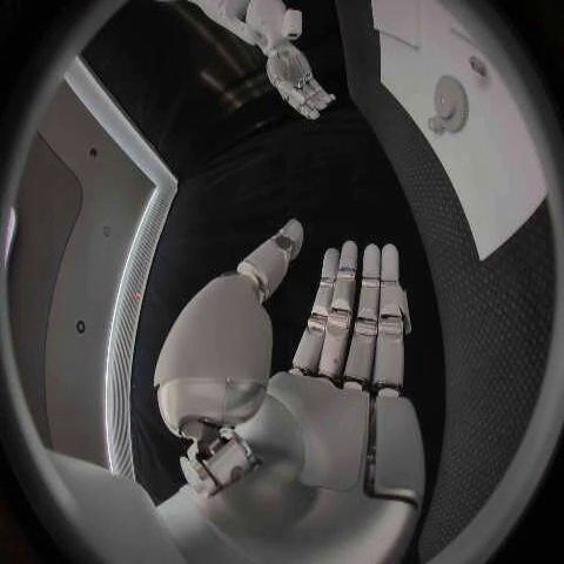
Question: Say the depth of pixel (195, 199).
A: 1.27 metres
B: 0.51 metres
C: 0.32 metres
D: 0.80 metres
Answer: A

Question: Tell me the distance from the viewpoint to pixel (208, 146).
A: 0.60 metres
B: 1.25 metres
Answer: B

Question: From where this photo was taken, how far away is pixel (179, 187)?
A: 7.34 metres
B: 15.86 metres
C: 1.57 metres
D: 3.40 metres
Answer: C

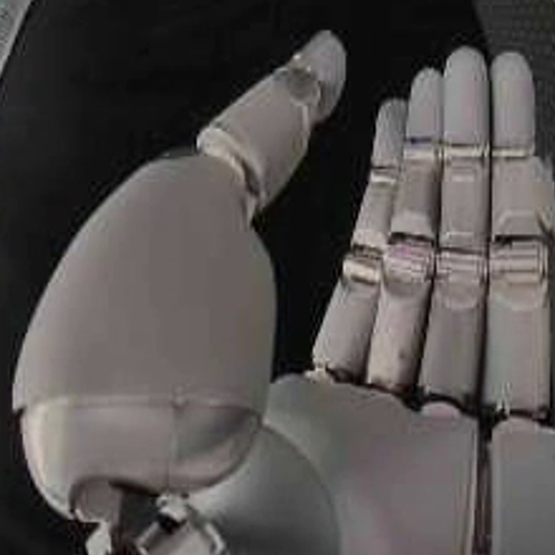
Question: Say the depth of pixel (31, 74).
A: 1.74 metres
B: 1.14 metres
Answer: B

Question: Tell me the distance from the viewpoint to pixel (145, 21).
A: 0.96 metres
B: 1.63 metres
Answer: A

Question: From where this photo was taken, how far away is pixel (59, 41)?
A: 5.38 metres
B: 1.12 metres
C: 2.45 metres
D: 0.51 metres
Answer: B

